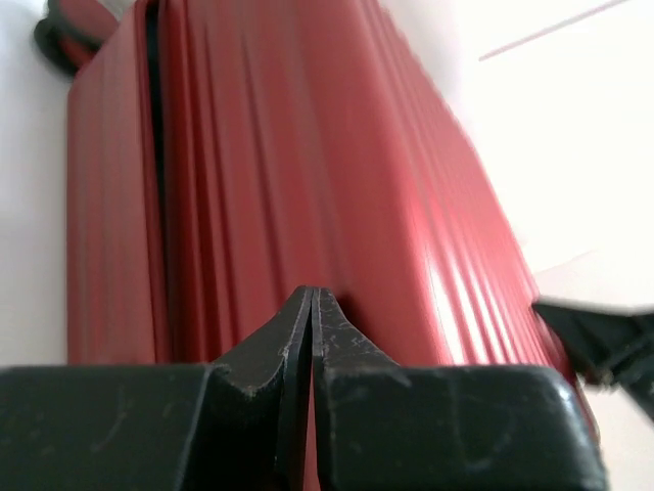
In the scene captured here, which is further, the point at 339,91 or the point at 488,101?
the point at 488,101

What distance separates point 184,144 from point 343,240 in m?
0.122

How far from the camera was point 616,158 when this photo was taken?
0.674 metres

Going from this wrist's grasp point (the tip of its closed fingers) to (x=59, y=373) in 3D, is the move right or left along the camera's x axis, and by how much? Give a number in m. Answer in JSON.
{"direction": "left", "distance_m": 0.017}

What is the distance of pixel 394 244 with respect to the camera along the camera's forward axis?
15.0 cm

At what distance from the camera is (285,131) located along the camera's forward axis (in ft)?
0.617

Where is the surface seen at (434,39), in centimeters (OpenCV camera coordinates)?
(13.5, -27.2, 51.0)

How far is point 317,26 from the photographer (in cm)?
18.8

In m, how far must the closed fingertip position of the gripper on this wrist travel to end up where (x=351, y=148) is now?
0.063

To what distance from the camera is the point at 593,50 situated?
0.534m

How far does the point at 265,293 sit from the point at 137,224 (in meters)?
0.096

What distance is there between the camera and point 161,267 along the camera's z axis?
210mm

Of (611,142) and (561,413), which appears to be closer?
(561,413)

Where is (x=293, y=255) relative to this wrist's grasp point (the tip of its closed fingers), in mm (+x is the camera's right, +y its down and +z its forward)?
(-10, -15, 23)

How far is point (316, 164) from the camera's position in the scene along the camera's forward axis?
175mm

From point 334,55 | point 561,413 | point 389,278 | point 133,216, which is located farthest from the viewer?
point 133,216

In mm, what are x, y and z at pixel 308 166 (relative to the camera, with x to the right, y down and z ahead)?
(-10, -38, 177)

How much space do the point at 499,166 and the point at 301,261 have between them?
60.6 cm

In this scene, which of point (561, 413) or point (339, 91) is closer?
point (561, 413)

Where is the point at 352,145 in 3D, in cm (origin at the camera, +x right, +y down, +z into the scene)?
(0.9, -4.4, 16.7)

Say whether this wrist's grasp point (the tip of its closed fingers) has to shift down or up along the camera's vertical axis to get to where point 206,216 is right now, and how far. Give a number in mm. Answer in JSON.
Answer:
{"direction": "up", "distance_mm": 34}

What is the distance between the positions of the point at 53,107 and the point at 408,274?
31.7 cm

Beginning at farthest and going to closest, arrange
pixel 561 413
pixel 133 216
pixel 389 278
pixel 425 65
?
pixel 425 65, pixel 133 216, pixel 389 278, pixel 561 413

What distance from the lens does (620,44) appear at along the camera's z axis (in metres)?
0.530

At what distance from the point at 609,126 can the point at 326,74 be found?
640 mm

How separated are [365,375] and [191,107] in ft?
0.776

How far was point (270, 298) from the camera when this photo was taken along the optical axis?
0.175m
